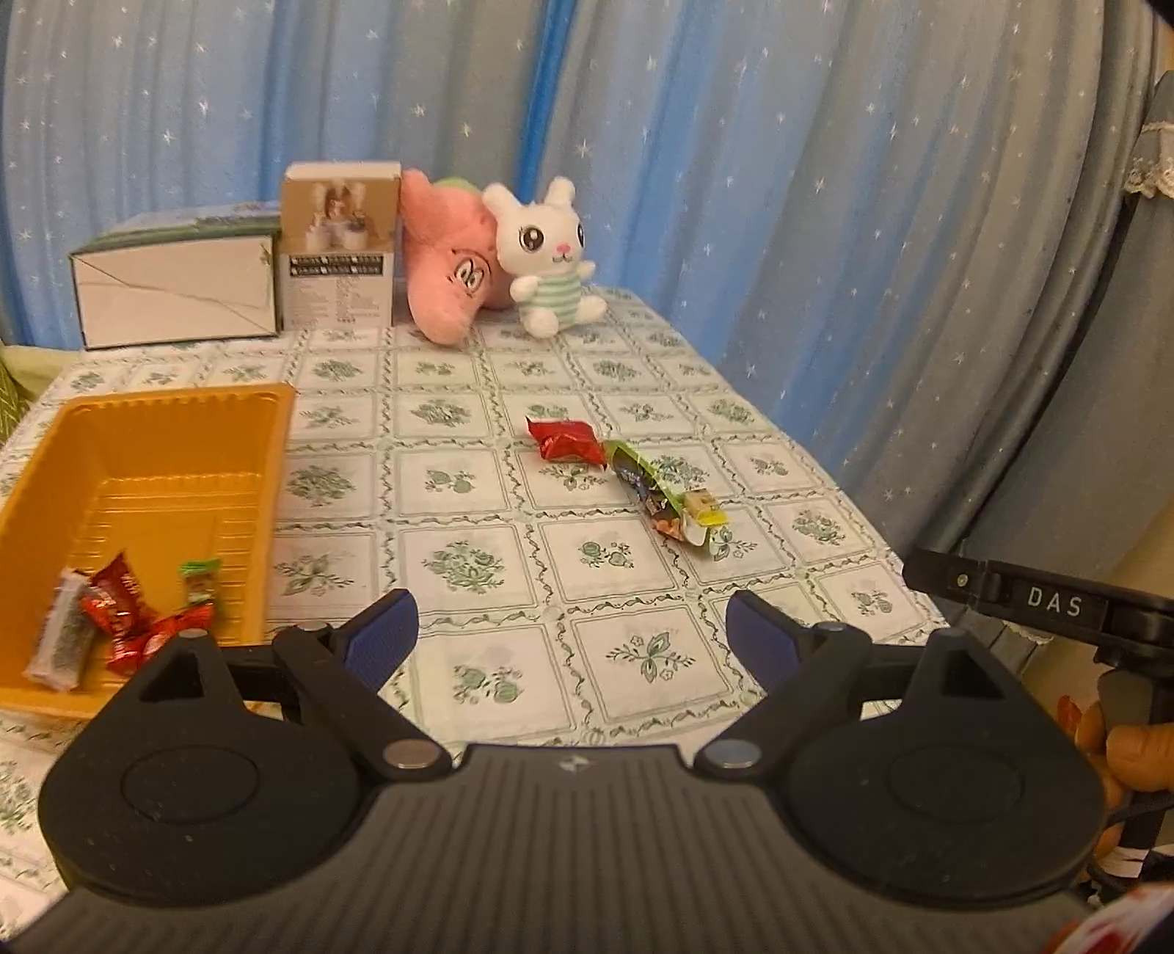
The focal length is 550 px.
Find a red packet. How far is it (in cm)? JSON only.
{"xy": [564, 439], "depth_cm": 44.3}
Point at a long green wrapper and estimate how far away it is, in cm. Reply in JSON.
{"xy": [649, 488], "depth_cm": 41.4}
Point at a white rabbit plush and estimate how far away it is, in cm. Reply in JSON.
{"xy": [546, 261], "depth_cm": 59.0}
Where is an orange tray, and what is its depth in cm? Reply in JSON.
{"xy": [147, 400], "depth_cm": 32.0}
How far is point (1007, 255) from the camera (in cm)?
78.5
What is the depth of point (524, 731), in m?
0.27
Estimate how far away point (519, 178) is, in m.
0.72
